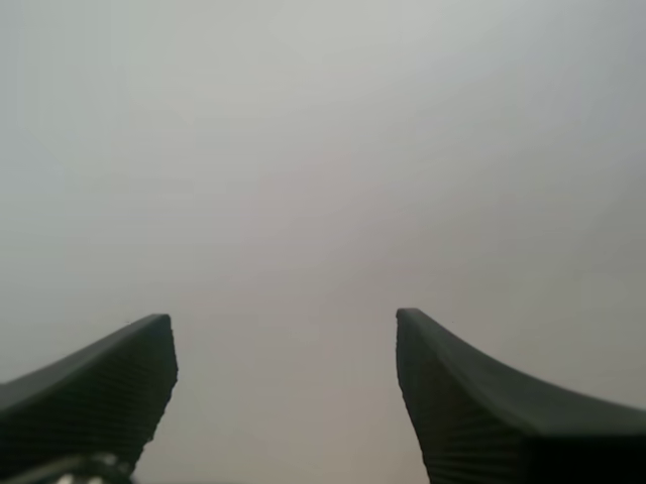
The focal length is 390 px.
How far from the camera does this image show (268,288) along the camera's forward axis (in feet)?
1.462

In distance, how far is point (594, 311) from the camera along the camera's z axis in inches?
18.37

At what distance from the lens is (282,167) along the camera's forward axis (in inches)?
16.05

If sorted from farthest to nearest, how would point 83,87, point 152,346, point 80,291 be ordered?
1. point 80,291
2. point 83,87
3. point 152,346

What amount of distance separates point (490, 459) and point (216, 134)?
38.6 centimetres

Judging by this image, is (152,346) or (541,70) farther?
(541,70)

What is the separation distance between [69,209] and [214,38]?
0.232m

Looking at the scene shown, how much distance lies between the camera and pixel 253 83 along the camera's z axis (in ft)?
1.251

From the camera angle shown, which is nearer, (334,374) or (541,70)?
(541,70)

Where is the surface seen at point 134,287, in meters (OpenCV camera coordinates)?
(-0.220, 0.053, 0.439)

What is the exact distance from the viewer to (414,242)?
438 millimetres

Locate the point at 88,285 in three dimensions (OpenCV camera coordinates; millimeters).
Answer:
(-270, 50, 435)

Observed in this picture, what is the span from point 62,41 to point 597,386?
2.316ft

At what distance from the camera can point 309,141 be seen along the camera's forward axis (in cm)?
40.2

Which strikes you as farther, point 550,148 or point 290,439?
point 290,439

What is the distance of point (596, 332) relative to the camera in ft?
1.555

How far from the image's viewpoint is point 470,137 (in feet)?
1.346

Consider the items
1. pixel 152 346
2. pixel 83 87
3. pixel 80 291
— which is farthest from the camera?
pixel 80 291

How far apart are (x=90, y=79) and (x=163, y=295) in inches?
9.14

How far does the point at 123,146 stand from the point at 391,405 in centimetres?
42.9

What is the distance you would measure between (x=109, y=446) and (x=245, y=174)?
13.50 inches

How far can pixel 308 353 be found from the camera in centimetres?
47.2

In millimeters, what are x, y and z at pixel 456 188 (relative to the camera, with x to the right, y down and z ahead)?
(137, -57, 424)
